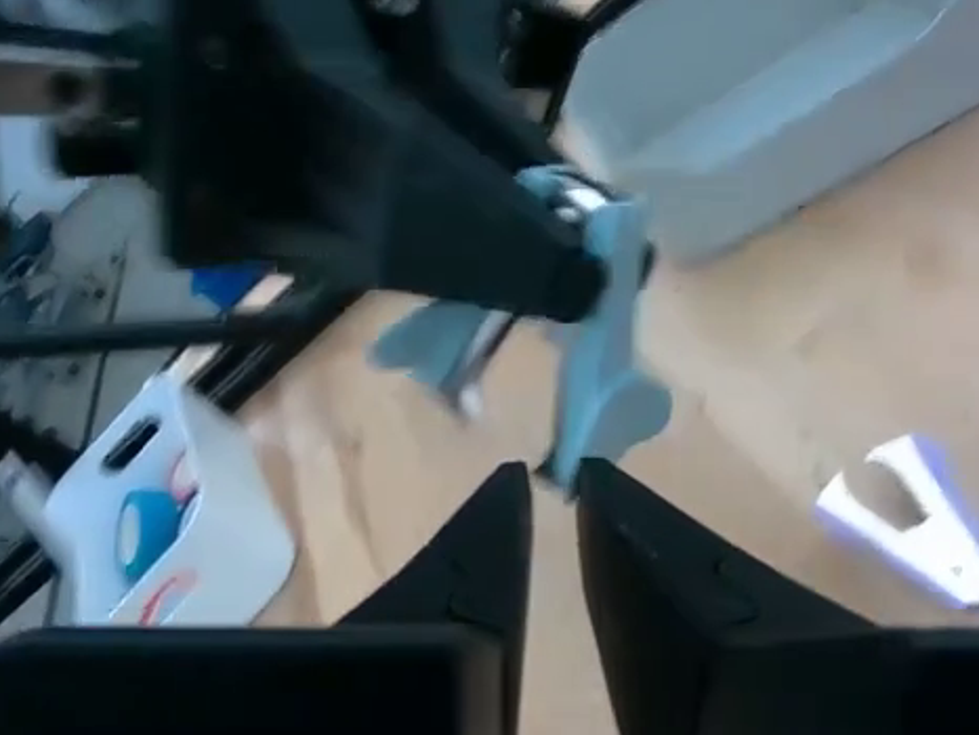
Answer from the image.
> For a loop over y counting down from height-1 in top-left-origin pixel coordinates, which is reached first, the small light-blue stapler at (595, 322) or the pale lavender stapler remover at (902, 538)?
the pale lavender stapler remover
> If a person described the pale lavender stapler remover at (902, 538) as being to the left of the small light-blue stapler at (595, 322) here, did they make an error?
yes
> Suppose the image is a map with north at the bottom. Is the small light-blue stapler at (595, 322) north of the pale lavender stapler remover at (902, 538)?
no
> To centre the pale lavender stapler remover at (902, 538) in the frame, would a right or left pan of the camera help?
right
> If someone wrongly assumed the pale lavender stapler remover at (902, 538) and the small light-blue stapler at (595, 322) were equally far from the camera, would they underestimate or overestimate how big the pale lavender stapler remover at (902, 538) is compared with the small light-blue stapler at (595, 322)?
underestimate
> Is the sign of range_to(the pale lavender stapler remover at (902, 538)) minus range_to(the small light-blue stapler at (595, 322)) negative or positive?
positive
